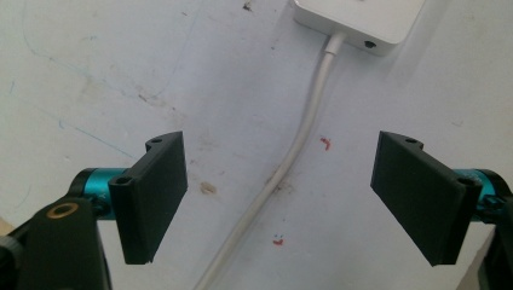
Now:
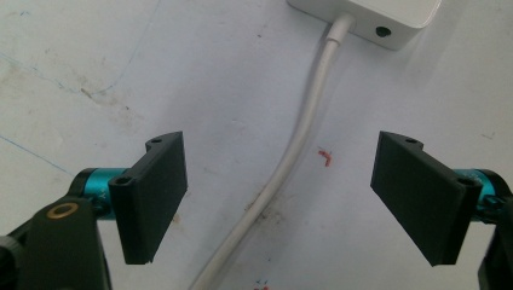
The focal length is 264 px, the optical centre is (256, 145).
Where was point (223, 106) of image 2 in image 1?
[246, 106]
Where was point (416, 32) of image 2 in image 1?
[395, 45]
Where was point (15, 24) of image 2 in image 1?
[87, 47]
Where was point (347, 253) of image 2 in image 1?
[342, 215]
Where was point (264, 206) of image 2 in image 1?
[279, 180]
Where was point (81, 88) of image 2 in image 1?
[139, 94]
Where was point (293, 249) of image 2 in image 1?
[301, 212]
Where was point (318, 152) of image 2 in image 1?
[320, 139]
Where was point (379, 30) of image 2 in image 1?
[367, 43]
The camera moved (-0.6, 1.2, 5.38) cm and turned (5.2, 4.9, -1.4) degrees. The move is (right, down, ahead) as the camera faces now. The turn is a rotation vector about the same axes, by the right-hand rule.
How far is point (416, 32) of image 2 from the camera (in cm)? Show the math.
Same point in image 1: (395, 45)
Lens distortion: small
Without the rotation = (395, 45) rotated by (-5.2, -4.9, 1.4) degrees = (366, 78)
Disparity in x = 366 - 416 = -50 px
Pixels from centre = 366 - 256 = 110 px
Depth = (focal length × move right - pixels from centre × move ahead) / disparity = (264 × (-0.6) - 110 × 5.38) / (-50) = (-158.4 - 591.8) / (-50) = -750.2 / (-50) = 15.0 cm
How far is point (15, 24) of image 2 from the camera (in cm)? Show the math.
Same point in image 1: (87, 47)
Lens distortion: small
Without the rotation = (87, 47) rotated by (-5.2, -4.9, 1.4) degrees = (61, 64)
Disparity in x = 61 - 15 = 46 px
Pixels from centre = 61 - 256 = -195 px
Depth = (focal length × move right - pixels from centre × move ahead) / disparity = (264 × (-0.6) - (-195) × 5.38) / 46 = (-158.4 - (-1049.1)) / 46 = 890.7 / 46 = 19.4 cm
